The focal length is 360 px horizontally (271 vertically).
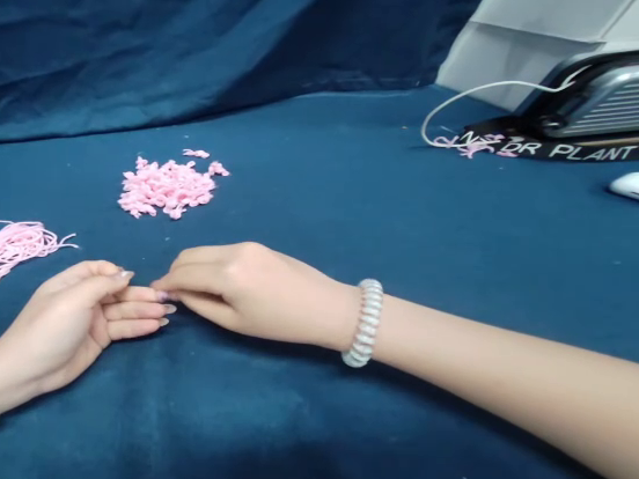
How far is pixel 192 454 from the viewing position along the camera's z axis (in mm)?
198

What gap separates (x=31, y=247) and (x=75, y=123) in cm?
34.6

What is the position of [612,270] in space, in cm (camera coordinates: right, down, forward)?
(21.5, 3.0, 41.1)

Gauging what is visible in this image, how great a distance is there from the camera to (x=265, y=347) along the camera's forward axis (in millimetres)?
265

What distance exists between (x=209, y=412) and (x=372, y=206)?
0.985ft

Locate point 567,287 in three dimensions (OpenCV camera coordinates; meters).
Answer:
(0.175, 0.048, 0.385)

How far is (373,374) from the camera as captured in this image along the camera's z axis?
27.5 centimetres

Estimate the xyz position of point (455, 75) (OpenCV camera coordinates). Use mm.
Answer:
(208, -367, 732)

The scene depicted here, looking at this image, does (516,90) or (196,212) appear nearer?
(196,212)

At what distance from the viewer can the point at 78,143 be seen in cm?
45.8

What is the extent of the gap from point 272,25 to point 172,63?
0.15 m

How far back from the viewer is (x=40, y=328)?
168 millimetres

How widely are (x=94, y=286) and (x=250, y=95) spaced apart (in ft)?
1.79

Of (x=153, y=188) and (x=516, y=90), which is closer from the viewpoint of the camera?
(x=153, y=188)

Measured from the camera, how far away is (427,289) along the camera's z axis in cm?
35.5

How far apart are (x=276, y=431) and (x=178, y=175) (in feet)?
1.07

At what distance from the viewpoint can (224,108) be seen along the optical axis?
1.949 ft

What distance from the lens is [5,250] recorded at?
0.873 ft

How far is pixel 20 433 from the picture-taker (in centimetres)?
17.5

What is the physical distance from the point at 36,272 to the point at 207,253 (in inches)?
7.37
